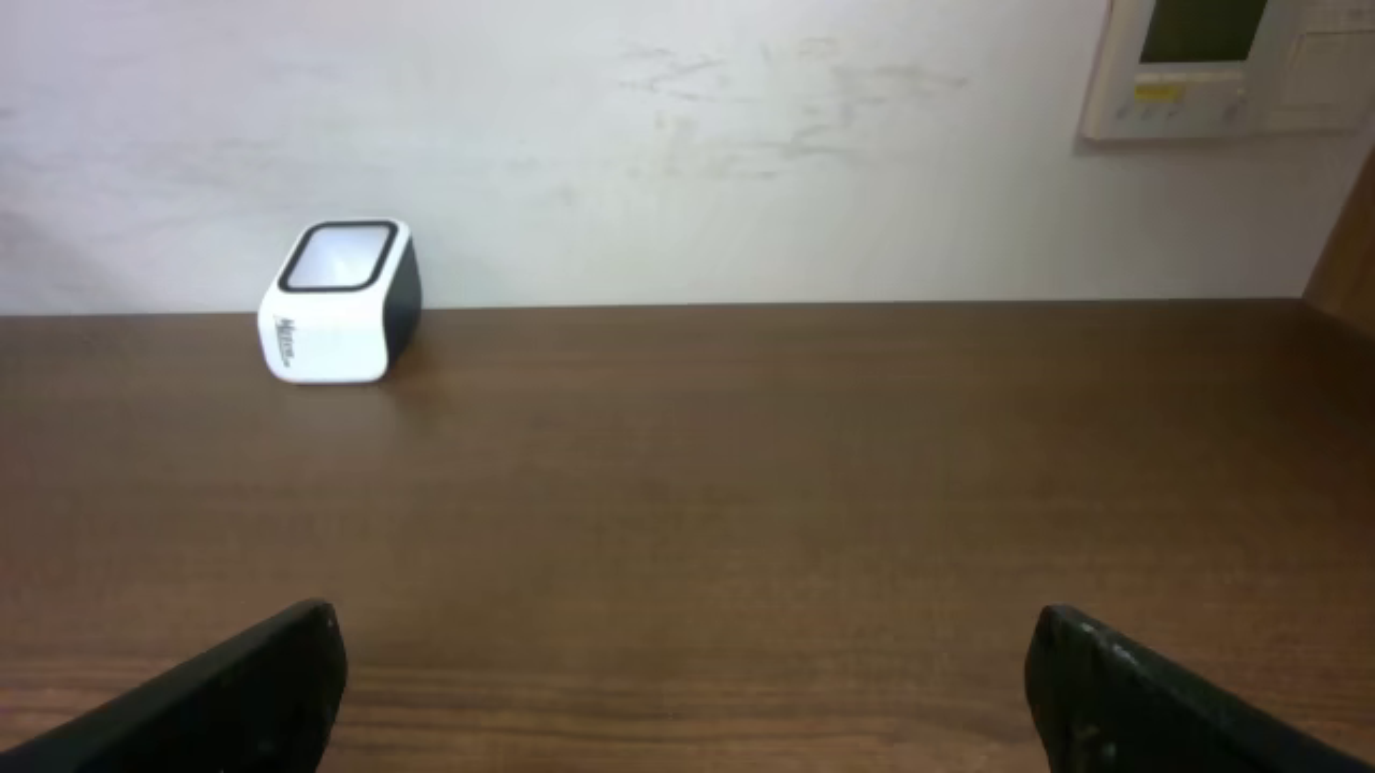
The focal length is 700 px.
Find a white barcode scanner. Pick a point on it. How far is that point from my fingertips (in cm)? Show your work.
Where the fingertips would meet: at (679, 639), depth ≈ 9.5 cm
White barcode scanner: at (340, 301), depth ≈ 49.2 cm
Ahead = object depth - fingertip depth = 49.2 - 9.5 = 39.7 cm
Right of the fingertips ≈ -24.1 cm
Down from the fingertips ≈ -9.3 cm
Total distance = sqrt(ahead^2 + right^2 + down^2) = sqrt(39.7^2 + (-24.1)^2 + (-9.3)^2) = 47.4 cm
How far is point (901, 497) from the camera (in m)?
0.389
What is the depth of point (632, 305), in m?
0.636
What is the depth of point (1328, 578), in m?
0.332
